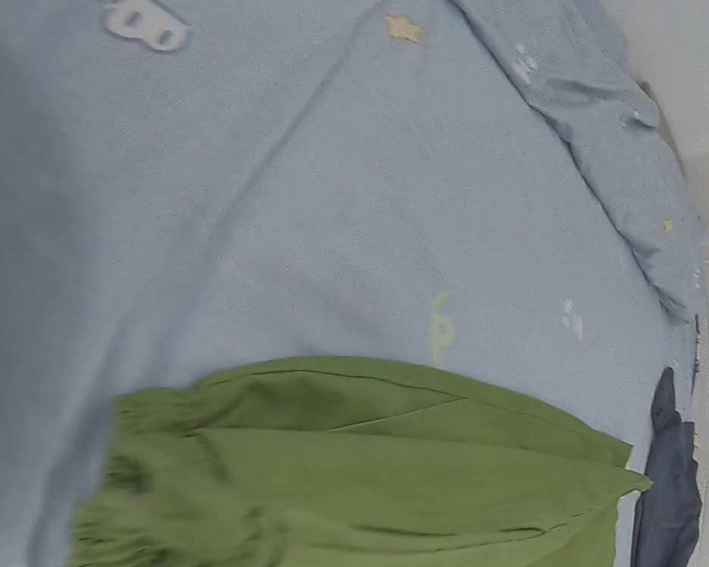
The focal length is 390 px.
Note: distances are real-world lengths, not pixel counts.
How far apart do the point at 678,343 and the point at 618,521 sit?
0.51 metres

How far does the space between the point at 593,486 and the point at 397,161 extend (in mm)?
300

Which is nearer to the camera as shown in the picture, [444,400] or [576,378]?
[444,400]

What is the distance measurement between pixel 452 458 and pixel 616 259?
0.46 meters

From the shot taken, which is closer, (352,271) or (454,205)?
(352,271)

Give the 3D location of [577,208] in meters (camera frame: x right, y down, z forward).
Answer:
(0.259, -0.101, 0.432)

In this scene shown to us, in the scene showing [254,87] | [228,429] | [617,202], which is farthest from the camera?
[617,202]

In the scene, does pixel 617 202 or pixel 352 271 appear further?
pixel 617 202

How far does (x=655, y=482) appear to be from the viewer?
43.3cm

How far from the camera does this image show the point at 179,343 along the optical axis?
0.15m

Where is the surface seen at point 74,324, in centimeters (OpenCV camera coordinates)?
(-10.4, 1.0, 13.2)

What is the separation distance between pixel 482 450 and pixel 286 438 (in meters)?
0.13

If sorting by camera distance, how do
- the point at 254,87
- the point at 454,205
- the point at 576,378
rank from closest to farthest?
the point at 254,87 → the point at 454,205 → the point at 576,378

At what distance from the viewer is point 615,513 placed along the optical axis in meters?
0.33

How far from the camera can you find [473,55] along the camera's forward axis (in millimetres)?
362

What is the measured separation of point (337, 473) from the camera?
0.480ft

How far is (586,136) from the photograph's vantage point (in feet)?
1.44

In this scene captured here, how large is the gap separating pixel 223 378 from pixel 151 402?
0.03 metres

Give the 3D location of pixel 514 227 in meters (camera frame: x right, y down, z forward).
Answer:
(0.134, -0.052, 0.327)

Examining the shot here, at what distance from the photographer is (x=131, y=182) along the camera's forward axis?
15.9cm

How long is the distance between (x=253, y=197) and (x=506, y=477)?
21.3cm

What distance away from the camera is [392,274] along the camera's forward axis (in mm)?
230

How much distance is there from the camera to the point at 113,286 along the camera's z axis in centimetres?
14.5
